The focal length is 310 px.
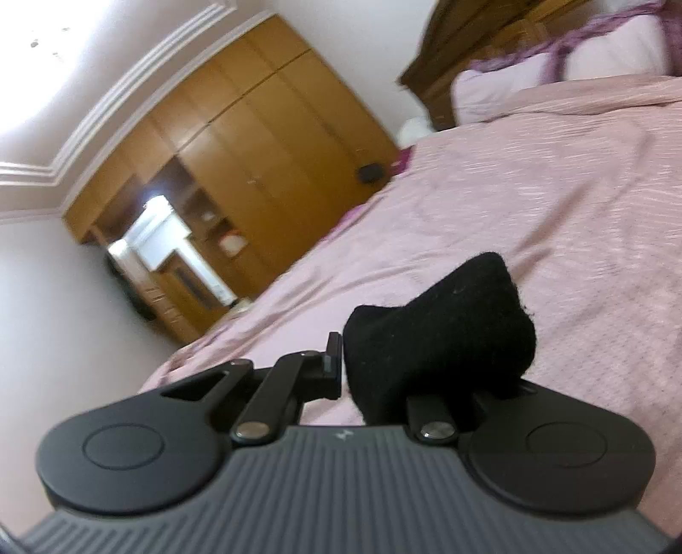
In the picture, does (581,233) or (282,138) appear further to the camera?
(282,138)

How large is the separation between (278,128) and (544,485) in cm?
303.3

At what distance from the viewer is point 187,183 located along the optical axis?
298.3 centimetres

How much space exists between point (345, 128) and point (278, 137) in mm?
618

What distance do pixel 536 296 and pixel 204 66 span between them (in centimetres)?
334.1

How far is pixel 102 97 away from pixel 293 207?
2.145m

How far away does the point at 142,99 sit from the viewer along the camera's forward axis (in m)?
2.262

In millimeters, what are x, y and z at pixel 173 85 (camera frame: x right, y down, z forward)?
(-1640, -1726, 2408)

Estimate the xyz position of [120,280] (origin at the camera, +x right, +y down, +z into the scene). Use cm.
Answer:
(-228.4, 14.7, 269.7)

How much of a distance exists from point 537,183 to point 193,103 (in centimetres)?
304.0

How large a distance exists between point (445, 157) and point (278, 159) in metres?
2.006

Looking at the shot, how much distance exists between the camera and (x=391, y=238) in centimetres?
89.1

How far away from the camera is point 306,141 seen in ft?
9.062

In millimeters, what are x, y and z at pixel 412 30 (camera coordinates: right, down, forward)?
(400, -1390, 1506)

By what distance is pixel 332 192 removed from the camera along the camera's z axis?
9.396 ft

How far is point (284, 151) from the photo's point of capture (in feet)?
9.030

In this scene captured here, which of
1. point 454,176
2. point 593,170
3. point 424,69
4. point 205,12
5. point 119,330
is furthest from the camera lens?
point 119,330

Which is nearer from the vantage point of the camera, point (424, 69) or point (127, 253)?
point (424, 69)

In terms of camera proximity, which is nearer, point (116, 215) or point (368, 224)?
point (368, 224)

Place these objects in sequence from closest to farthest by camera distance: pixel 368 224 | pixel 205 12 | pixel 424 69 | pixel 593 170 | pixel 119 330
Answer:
1. pixel 593 170
2. pixel 368 224
3. pixel 424 69
4. pixel 205 12
5. pixel 119 330

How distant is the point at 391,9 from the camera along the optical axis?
57.65 inches

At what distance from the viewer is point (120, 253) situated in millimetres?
2684

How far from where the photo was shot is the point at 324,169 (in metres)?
2.823
